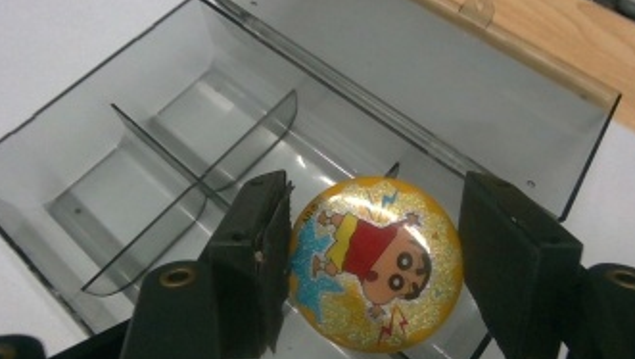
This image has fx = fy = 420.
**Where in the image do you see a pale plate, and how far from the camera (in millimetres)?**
I can't answer that: there isn't a pale plate in the photo.

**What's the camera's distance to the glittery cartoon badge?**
83 millimetres

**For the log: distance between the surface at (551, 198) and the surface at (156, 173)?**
188 millimetres

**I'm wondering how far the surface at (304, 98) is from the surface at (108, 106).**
89 millimetres

